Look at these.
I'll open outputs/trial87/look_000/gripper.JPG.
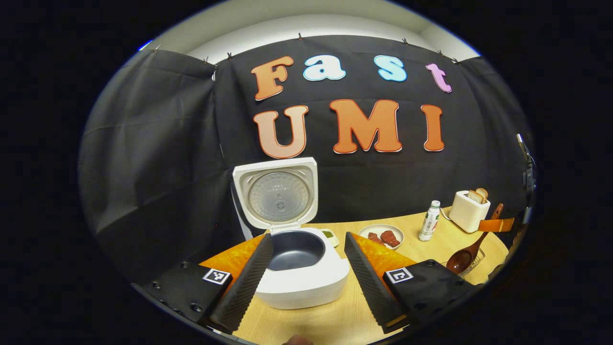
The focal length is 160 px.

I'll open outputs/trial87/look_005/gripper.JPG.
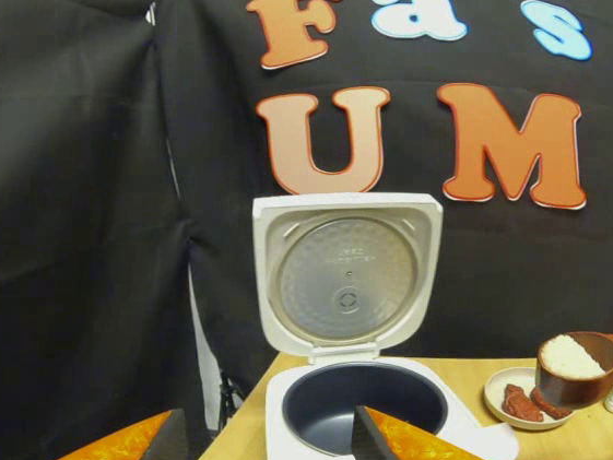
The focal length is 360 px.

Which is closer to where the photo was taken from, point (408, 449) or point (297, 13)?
point (408, 449)
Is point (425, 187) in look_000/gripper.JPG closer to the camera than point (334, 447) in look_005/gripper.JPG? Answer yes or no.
no
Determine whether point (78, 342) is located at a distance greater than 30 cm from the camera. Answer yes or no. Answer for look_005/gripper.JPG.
yes
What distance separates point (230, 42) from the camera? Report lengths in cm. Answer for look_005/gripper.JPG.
88.0 cm
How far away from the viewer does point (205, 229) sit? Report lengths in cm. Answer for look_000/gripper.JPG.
69.4 cm
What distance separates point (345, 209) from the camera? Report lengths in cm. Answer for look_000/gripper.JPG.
79.9 cm
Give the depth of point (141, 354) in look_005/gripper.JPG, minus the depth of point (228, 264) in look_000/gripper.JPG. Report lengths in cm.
68.4 cm
